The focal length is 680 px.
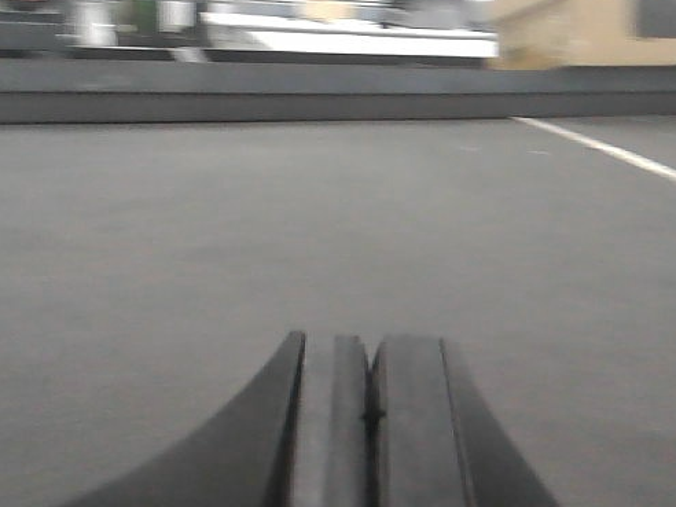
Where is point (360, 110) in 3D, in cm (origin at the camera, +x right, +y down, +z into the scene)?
(3.6, -22.4, 105.7)

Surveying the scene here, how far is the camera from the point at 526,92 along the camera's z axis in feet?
3.69

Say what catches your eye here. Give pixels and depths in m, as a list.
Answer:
- mat (140,239): 0.579 m

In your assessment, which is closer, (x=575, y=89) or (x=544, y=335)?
(x=544, y=335)

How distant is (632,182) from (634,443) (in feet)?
1.70

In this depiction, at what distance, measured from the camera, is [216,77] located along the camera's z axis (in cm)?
98.3

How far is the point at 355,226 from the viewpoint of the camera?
0.63m

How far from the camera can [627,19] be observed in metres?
1.12

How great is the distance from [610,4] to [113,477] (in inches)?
42.69

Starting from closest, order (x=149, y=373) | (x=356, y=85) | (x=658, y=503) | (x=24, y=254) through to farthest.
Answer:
(x=658, y=503) < (x=149, y=373) < (x=24, y=254) < (x=356, y=85)

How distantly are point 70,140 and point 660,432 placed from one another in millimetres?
739

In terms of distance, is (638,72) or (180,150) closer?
(180,150)

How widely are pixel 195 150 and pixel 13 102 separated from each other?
261 mm

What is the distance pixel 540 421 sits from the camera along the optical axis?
0.36 metres

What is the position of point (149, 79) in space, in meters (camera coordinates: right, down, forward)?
(-0.266, -0.247, 0.965)

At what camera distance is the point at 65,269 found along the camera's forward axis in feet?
1.69

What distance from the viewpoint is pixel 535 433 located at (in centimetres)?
35.3

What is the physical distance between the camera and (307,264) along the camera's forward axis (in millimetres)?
551
